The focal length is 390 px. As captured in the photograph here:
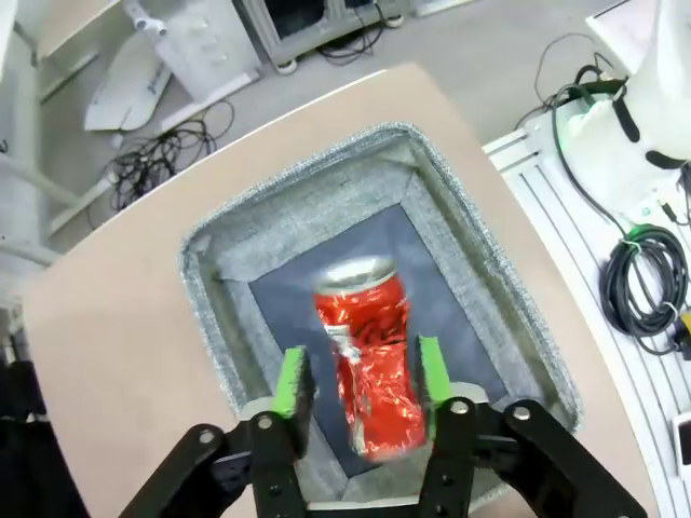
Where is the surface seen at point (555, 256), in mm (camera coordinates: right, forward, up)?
(280, 473, 12)

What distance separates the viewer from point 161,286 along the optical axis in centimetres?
37.9

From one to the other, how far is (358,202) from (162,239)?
8.43 inches

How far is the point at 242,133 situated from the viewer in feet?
4.64

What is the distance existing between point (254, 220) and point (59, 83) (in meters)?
2.36

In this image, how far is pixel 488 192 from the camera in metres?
0.36

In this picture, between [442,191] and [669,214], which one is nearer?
[442,191]

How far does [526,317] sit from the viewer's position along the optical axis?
260 millimetres

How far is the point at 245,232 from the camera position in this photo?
34.8 centimetres

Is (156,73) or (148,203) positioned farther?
(156,73)

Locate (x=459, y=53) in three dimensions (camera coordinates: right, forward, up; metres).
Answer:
(0.453, 1.364, 0.844)

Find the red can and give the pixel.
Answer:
(367,368)

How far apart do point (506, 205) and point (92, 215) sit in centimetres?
168.1

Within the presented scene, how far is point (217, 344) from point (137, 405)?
168mm

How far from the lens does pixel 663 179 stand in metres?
0.35

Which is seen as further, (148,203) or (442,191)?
(148,203)

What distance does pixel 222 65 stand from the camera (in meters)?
1.37

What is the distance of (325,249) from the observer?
14.18 inches
